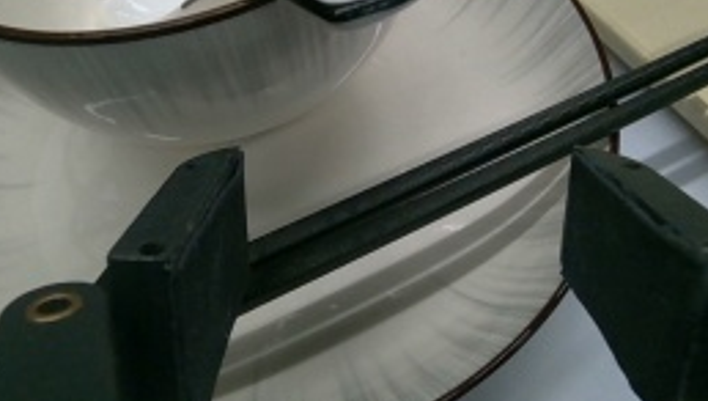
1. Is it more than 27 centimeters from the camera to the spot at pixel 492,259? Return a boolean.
false
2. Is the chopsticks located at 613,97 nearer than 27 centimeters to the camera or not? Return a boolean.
true
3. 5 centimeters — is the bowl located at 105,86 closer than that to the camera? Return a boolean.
false
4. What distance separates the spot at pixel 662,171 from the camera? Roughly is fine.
Around 16 centimeters.
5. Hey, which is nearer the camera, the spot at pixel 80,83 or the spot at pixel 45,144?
Closer: the spot at pixel 80,83
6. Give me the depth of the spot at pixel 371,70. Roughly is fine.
It's 18 centimeters away.
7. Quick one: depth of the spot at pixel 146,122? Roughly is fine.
Approximately 12 centimeters.
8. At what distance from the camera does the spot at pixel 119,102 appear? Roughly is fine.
12 centimeters.
